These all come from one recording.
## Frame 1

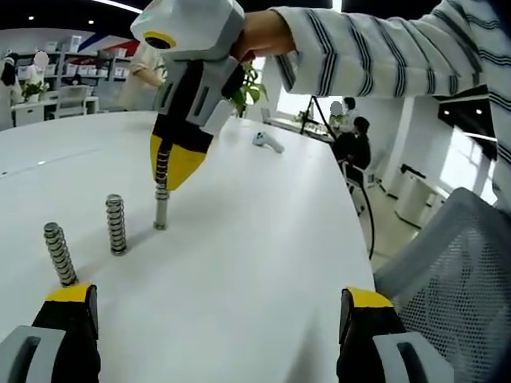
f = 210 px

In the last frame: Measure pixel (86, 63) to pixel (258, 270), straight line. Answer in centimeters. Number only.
655.8

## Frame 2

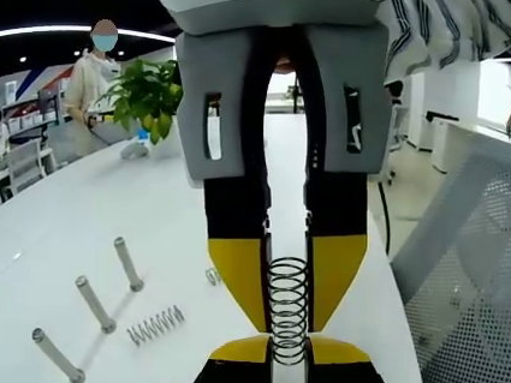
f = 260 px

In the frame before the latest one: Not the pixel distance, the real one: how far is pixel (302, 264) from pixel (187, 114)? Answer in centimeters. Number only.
19.4

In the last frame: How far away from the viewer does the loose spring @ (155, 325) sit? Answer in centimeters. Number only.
18.8

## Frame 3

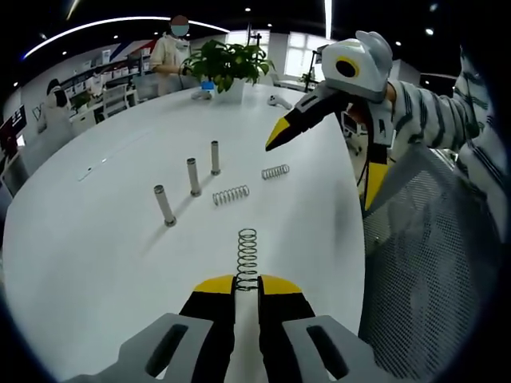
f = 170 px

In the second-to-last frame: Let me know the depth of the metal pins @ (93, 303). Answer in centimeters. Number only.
16.6

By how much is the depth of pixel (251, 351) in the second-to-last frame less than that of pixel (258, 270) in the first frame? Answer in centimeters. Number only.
11.4

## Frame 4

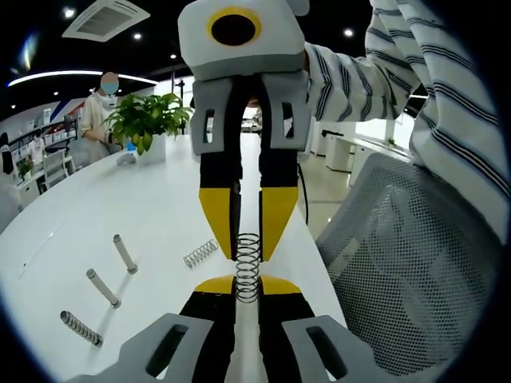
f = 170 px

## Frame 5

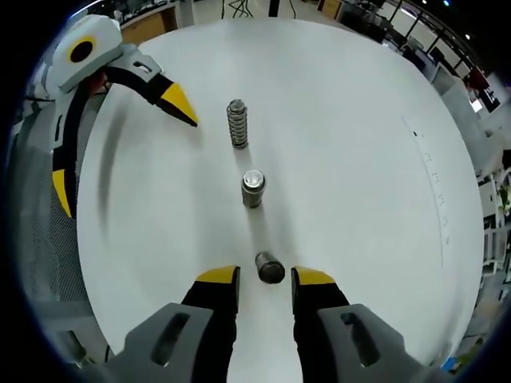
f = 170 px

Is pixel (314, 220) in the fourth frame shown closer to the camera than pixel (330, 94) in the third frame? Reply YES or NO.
NO.

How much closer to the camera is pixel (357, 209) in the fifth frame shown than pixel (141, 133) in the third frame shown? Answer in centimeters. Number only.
26.0

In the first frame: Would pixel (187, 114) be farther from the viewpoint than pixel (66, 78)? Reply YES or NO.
NO.

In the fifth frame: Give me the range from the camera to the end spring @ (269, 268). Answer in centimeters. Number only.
8.5

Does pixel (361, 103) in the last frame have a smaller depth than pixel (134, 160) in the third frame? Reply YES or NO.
YES.

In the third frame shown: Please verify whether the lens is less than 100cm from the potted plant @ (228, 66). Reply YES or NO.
YES.

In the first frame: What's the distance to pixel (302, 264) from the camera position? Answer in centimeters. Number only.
22.3

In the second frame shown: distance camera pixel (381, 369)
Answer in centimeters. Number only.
13.0

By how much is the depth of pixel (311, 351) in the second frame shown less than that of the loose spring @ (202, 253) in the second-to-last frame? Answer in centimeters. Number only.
13.5

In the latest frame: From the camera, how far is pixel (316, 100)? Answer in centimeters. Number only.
19.2

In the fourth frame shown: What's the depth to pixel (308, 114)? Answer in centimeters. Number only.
9.2

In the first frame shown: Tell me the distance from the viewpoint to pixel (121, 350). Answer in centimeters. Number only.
8.5

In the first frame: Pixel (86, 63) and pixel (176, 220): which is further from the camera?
pixel (86, 63)

